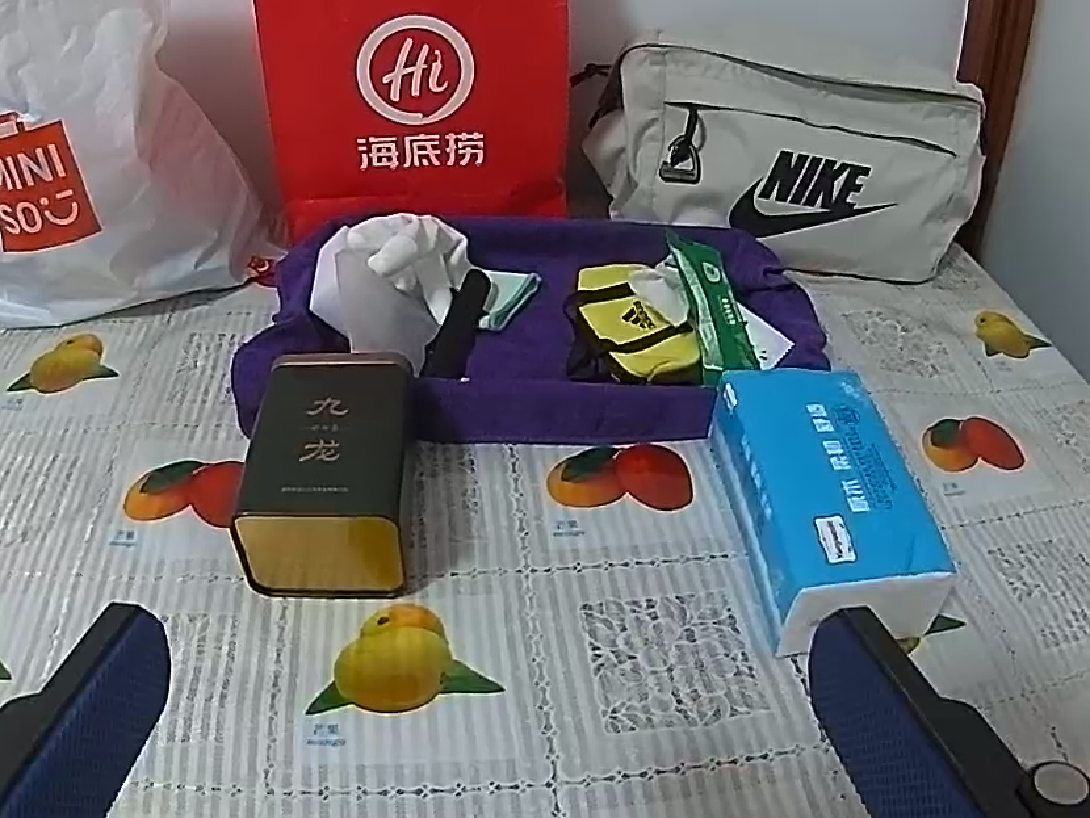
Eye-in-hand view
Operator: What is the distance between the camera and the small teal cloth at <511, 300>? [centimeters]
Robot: It's 57.8 cm away.
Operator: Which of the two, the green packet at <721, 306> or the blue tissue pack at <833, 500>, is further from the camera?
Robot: The green packet, I'd say.
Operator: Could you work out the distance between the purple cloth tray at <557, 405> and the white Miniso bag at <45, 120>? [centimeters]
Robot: It's about 37.6 cm.
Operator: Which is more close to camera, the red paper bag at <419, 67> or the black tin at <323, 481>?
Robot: Going with the black tin.
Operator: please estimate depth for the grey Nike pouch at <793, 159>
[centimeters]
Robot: Maybe 59.3 cm.
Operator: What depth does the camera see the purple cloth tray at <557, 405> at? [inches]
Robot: That's 18.3 in.
